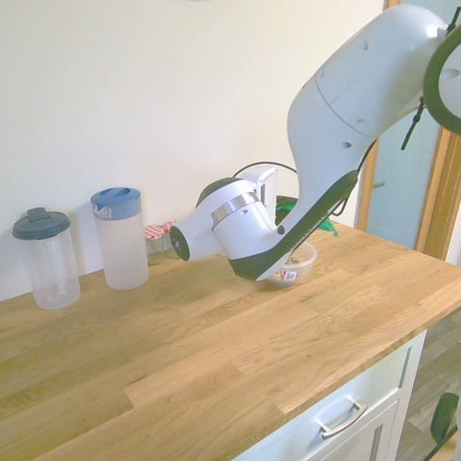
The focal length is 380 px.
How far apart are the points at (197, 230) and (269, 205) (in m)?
0.221
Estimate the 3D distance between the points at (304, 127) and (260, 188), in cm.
30.5
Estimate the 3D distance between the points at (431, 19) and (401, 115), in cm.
9.3
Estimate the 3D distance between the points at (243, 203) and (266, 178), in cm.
17.2
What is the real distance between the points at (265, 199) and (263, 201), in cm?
0.6
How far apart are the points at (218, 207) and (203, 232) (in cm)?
5.4
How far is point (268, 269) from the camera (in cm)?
59.5
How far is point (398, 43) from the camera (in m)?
0.371
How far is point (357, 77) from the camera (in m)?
0.400
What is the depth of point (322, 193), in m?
0.488
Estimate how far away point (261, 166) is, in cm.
77.9
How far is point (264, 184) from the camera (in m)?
0.763
